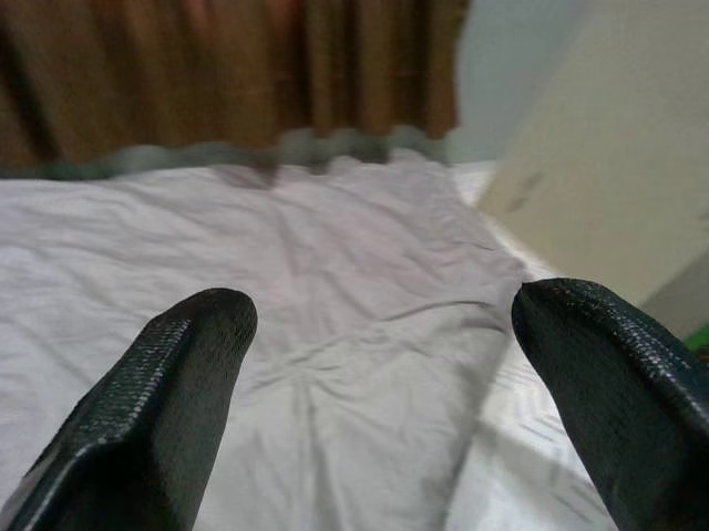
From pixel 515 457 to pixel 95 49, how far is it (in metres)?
1.06

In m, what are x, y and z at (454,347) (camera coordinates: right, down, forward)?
(0.104, 0.087, 0.483)

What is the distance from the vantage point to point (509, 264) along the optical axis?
68.4 cm

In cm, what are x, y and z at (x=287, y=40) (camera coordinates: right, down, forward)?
(-14.9, -48.0, 94.0)

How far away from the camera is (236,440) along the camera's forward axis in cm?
38.8

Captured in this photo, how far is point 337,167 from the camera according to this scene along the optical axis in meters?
1.08

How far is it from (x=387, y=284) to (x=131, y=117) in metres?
0.75

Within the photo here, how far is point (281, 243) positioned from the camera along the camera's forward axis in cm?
78.9

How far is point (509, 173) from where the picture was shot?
0.81 metres

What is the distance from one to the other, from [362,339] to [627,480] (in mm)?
452

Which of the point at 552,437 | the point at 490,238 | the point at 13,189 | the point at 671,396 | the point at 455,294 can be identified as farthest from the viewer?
the point at 13,189

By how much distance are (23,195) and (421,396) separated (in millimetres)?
961

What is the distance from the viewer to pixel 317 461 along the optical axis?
1.220ft

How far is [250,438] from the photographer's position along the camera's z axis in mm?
391

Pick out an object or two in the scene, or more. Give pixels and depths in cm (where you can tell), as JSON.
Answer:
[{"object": "pleated brown curtain", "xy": [221, 79], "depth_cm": 90.8}, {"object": "rumpled white duvet", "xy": [321, 320], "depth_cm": 59.7}, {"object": "pale grey wall", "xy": [510, 66]}]

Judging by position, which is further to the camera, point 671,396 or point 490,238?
point 490,238

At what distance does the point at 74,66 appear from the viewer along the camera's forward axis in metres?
0.90

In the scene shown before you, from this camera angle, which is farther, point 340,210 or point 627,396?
point 340,210
